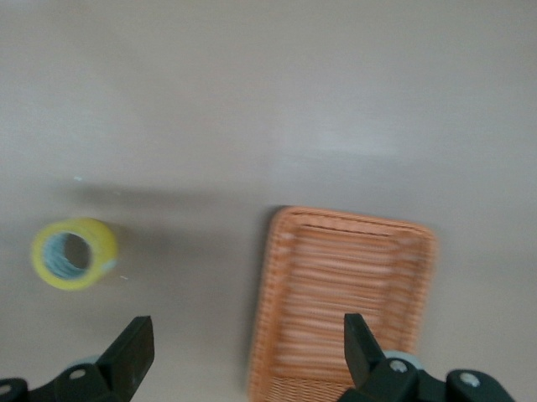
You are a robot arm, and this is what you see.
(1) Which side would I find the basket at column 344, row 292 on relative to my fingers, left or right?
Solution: Right.
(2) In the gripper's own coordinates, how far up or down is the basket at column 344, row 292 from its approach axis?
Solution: Down 13.6 cm.
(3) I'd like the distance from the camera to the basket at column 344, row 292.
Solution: 54.4 cm.
